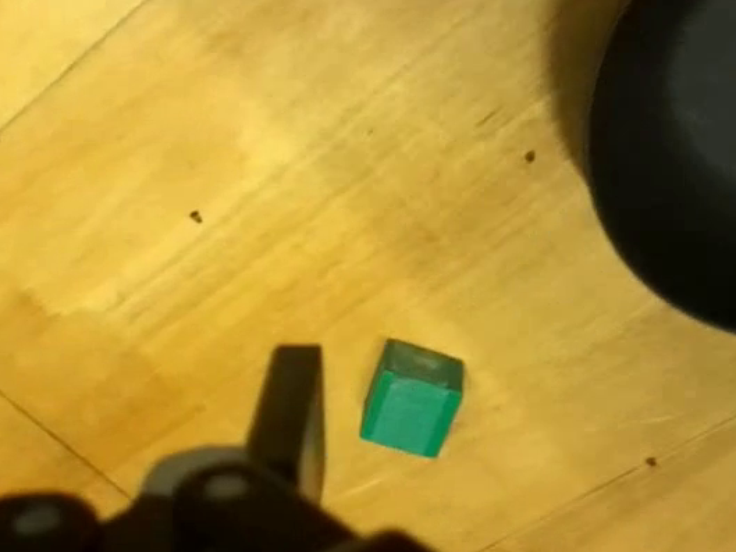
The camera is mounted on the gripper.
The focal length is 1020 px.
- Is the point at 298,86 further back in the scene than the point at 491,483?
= nope
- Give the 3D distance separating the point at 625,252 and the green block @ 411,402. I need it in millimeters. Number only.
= 131
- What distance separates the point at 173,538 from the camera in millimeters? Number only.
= 111
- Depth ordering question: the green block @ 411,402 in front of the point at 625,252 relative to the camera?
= nope
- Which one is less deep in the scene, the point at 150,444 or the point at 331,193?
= point at 331,193
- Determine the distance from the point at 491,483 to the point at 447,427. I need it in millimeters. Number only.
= 63
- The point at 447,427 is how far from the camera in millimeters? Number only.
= 456
